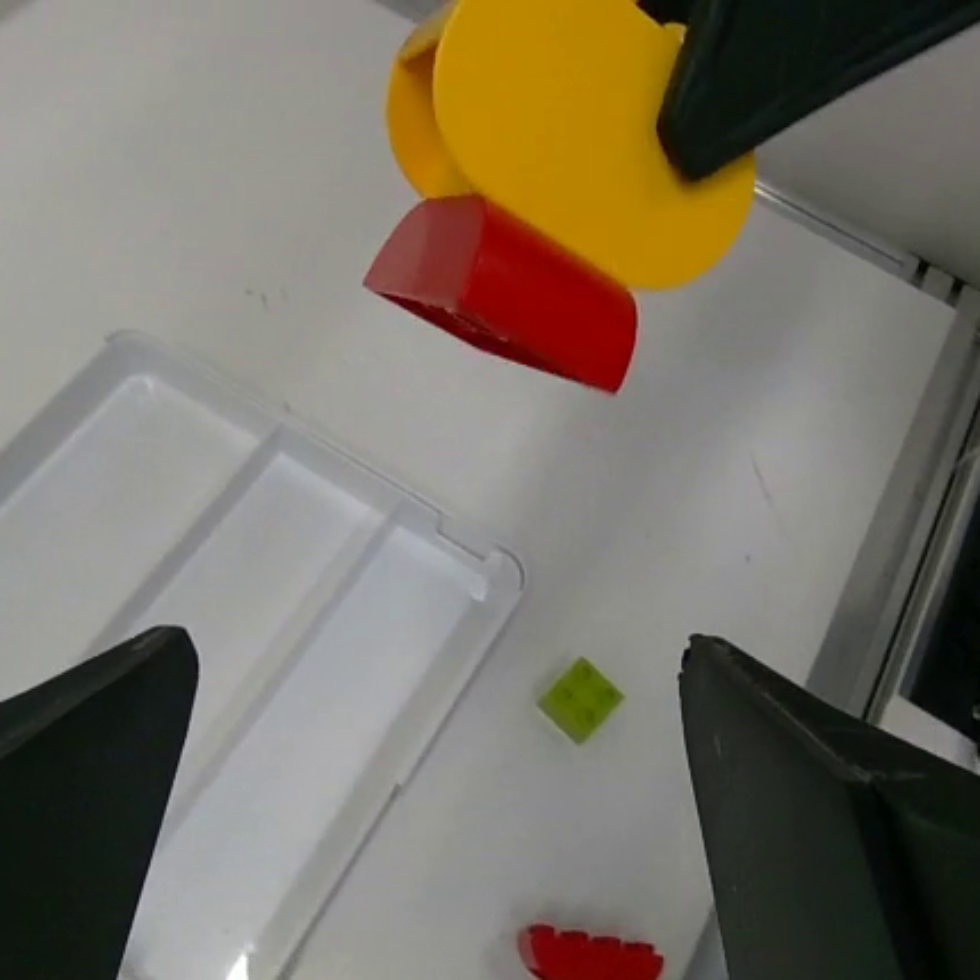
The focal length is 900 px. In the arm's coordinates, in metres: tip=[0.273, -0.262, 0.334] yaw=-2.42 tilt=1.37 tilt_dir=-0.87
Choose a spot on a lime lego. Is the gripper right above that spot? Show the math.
Lime lego: at (580, 698)
Spot straight below the gripper: (369, 896)
Gap right in the picture ≈ 0.105 m
Gap up in the picture ≈ 0.101 m
Picture right, in the arm's axes = (cos(yaw), sin(yaw)) = (cos(-2.42), sin(-2.42)) = (-0.751, -0.661)
Picture up, in the arm's axes = (-sin(yaw), cos(yaw)) = (0.661, -0.751)
Move = gap right · picture right + gap up · picture up = 0.105 · (-0.751, -0.661) + 0.101 · (0.661, -0.751) = (-0.012, -0.145) m
Target = tip + move = (0.273, -0.262) + (-0.012, -0.145) = (0.261, -0.407) m
Length of the move = √((-0.012)² + (-0.145)²) = 0.145 m
Lined up (within 0.02 m)? 0.145 ≥ 0.02, so no
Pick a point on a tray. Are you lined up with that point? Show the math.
Tray: at (190, 570)
Spot straight below the gripper: (369, 896)
Gap right in the picture ≈ -0.106 m
Gap up in the picture ≈ 0.160 m
Picture right, in the arm's axes = (cos(yaw), sin(yaw)) = (cos(-2.42), sin(-2.42)) = (-0.751, -0.661)
Picture up, in the arm's axes = (-sin(yaw), cos(yaw)) = (0.661, -0.751)
Move = gap right · picture right + gap up · picture up = -0.106 · (-0.751, -0.661) + 0.160 · (0.661, -0.751) = (0.185, -0.050) m
Target = tip + move = (0.273, -0.262) + (0.185, -0.050) = (0.458, -0.312) m
Length of the move = √(0.185² + (-0.050)²) = 0.192 m
Lined up (within 0.02 m)? 0.192 ≥ 0.02, so no
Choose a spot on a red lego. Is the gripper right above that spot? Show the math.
Red lego: at (591, 960)
Spot straight below the gripper: (369, 896)
Gap right in the picture ≈ 0.101 m
Gap up in the picture ≈ -0.028 m
Picture right, in the arm's axes = (cos(yaw), sin(yaw)) = (cos(-2.42), sin(-2.42)) = (-0.751, -0.661)
Picture up, in the arm's axes = (-sin(yaw), cos(yaw)) = (0.661, -0.751)
Move = gap right · picture right + gap up · picture up = 0.101 · (-0.751, -0.661) + (-0.028) · (0.661, -0.751) = (-0.094, -0.046) m
Target = tip + move = (0.273, -0.262) + (-0.094, -0.046) = (0.179, -0.308) m
Length of the move = √((-0.094)² + (-0.046)²) = 0.105 m
Lined up (within 0.02 m)? 0.105 ≥ 0.02, so no
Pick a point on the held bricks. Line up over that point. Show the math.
Held bricks: at (564, 126)
Spot straight below the gripper: (369, 896)
Gap right in the picture ≈ 0.016 m
Gap up in the picture ≈ 0.078 m
Picture right, in the arm's axes = (cos(yaw), sin(yaw)) = (cos(-2.42), sin(-2.42)) = (-0.751, -0.661)
Picture up, in the arm's axes = (-sin(yaw), cos(yaw)) = (0.661, -0.751)
Move = gap right · picture right + gap up · picture up = 0.016 · (-0.751, -0.661) + 0.078 · (0.661, -0.751) = (0.040, -0.069) m
Target = tip + move = (0.273, -0.262) + (0.040, -0.069) = (0.313, -0.331) m
Length of the move = √(0.040² + (-0.069)²) = 0.080 m
Lined up already (within 0.02 m)? 0.080 ≥ 0.02, so no
